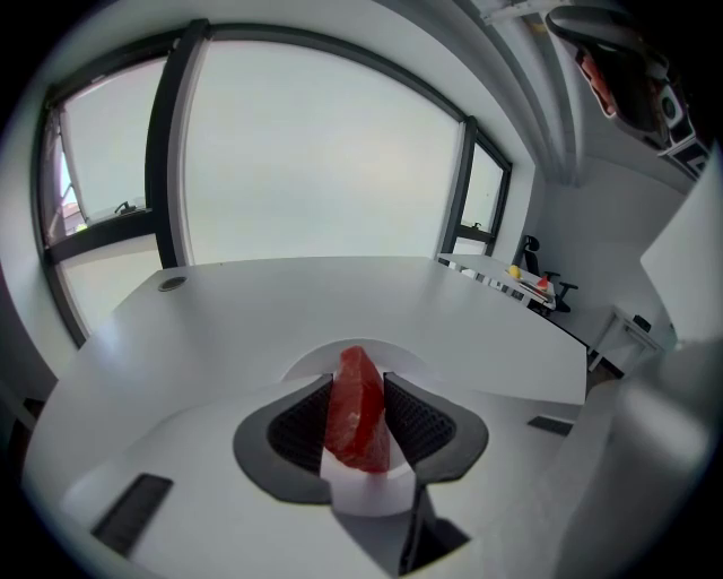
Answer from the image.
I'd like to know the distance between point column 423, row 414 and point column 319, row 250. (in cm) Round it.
The distance is about 82 cm.

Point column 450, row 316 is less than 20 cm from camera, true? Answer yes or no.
no

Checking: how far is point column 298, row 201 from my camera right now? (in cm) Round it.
Point column 298, row 201 sits about 66 cm away.

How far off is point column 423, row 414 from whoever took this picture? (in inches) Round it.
Estimated at 3 in.

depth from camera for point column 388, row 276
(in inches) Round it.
It's roughly 18 in from the lens.

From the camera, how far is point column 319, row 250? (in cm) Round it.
Point column 319, row 250 sits about 81 cm away.

